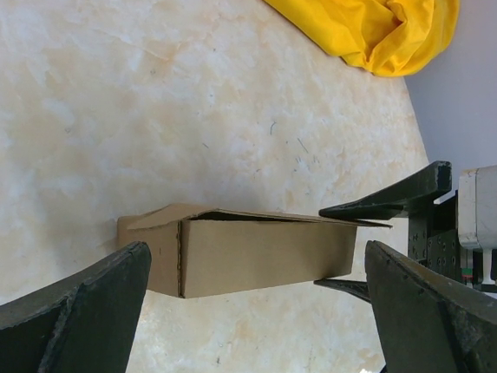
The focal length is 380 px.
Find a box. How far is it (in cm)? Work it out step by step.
Location: (225, 251)
Opposite edges: (246, 290), (253, 212)
Span in pixels = √((253 - 246)² + (290 - 212)²) = 78 px
Actual span ≈ 5.4 cm
Distance from the camera = focal length · actual span / span in pixels = 380 · 5.4 / 78 = 26.3 cm
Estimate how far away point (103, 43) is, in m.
0.317
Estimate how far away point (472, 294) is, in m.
0.092
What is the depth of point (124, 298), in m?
0.122
